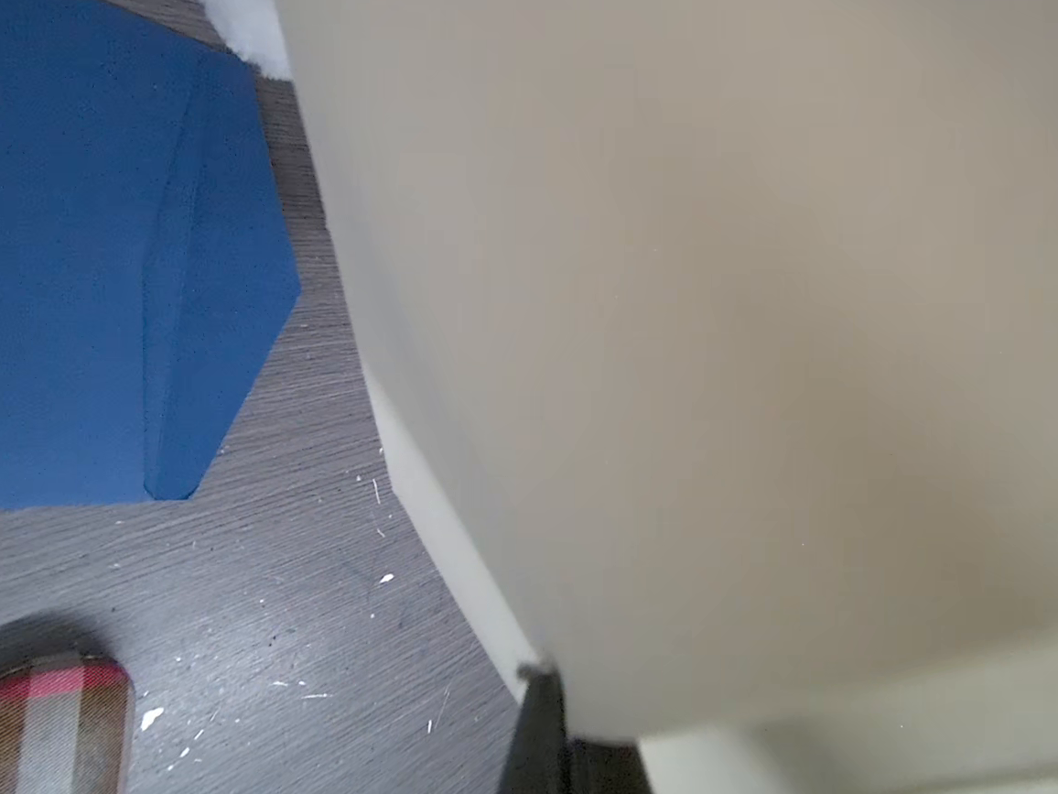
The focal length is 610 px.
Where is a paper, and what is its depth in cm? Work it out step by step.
Pixel: (72, 282)
Edges: (39, 505), (118, 8)
Size in pixels = √((118 - 39)² + (505 - 8)²) = 503 px
Physical size ≈ 21.9 cm
Distance from the camera = focal length × physical size / size in pixels = 610 × 21.9 / 503 = 26.6 cm
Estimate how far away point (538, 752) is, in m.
0.075
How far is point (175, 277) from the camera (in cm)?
31.1
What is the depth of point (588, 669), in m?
0.092
